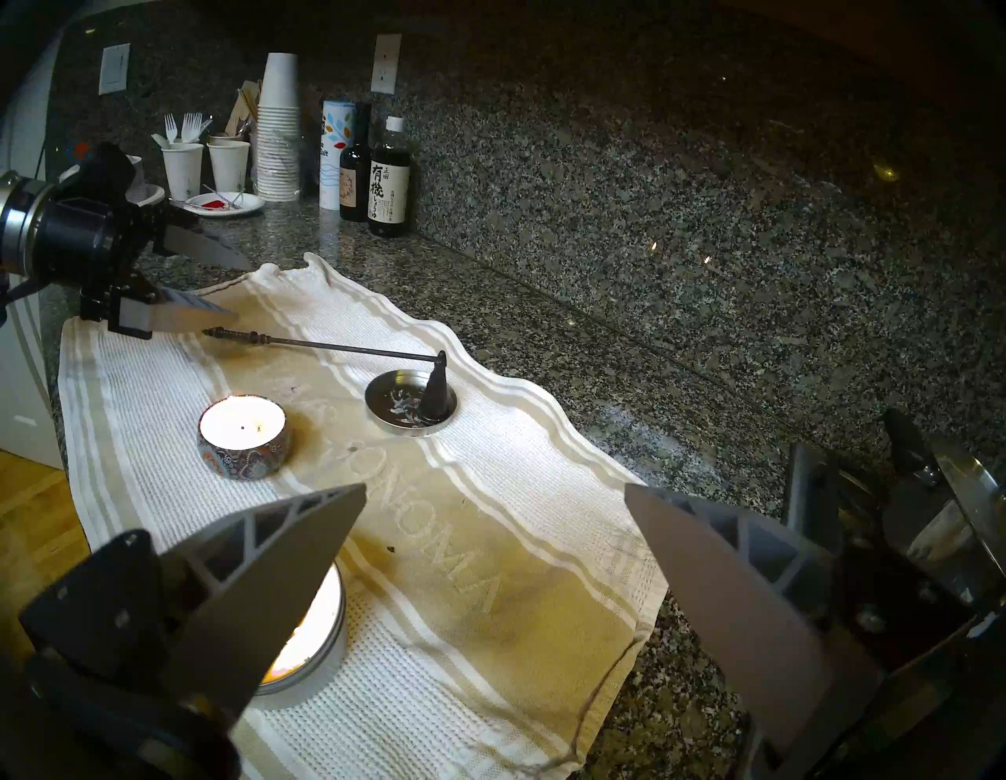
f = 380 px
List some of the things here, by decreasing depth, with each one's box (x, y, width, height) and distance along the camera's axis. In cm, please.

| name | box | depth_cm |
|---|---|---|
| white plastic fork | [181, 112, 21, 31] | 69.3 |
| stack of paper cups | [319, 101, 36, 109] | 68.5 |
| white paper cup | [209, 141, 41, 51] | 68.4 |
| stack of paper cups | [255, 53, 45, 148] | 68.2 |
| white plate | [184, 192, 80, 26] | 67.9 |
| dark glass bottle | [367, 117, 44, 120] | 67.4 |
| dark glass bottle | [339, 103, 32, 119] | 67.1 |
| white paper cup | [259, 52, 40, 56] | 63.0 |
| white plate | [127, 182, 38, 25] | 62.4 |
| white paper cup | [162, 143, 42, 58] | 61.9 |
| white wall outlet | [371, 34, 31, 60] | 61.1 |
| round metal lid | [365, 369, 93, 67] | 34.5 |
| lit candle | [198, 395, 92, 85] | 24.0 |
| striped kitchen towel | [59, 253, 607, 525] | 23.3 |
| lit candle | [263, 566, 80, 118] | 16.0 |

